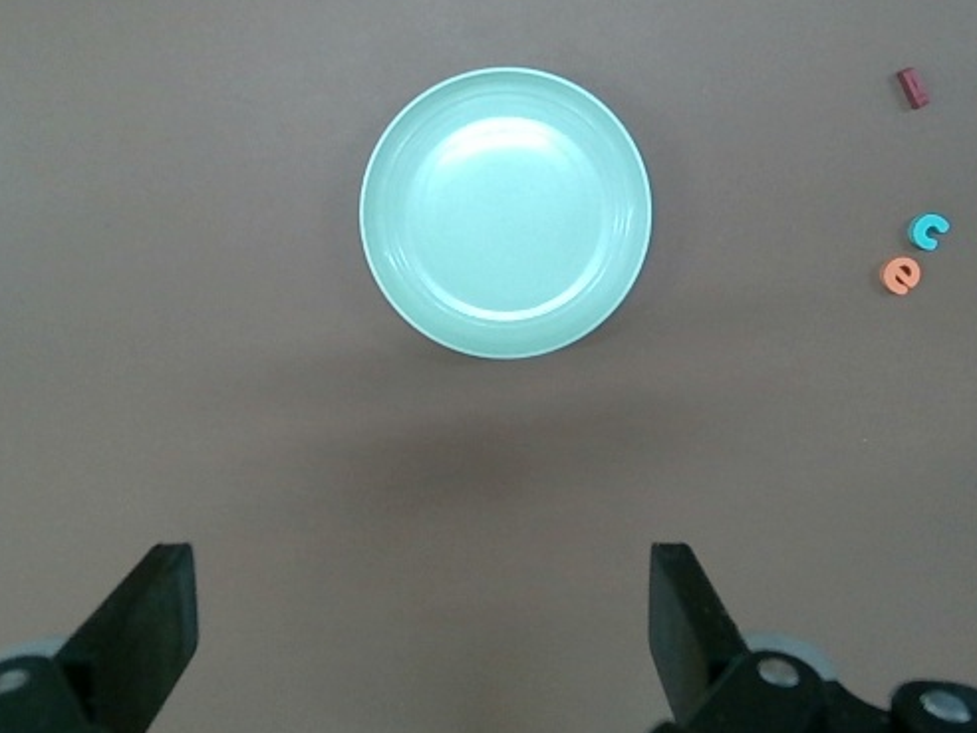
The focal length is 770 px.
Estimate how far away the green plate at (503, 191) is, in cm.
52.0
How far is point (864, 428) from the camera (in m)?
0.558
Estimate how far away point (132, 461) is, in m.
0.571
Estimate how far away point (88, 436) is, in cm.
56.9
